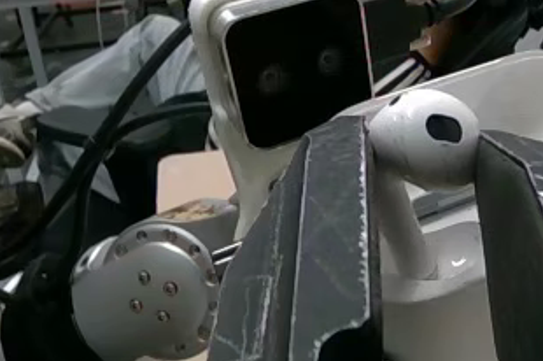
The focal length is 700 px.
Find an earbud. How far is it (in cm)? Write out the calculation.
Location: (426, 132)
Endpoints: (423, 90), (423, 188)
Apparent size = 188 - 90 = 98 px
Real size: about 1.5 cm
Depth = focal length * real size / apparent size = 700 * 1.5 / 98 = 10.7 cm
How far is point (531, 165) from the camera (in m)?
0.079
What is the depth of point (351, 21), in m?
0.198
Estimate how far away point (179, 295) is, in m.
0.254
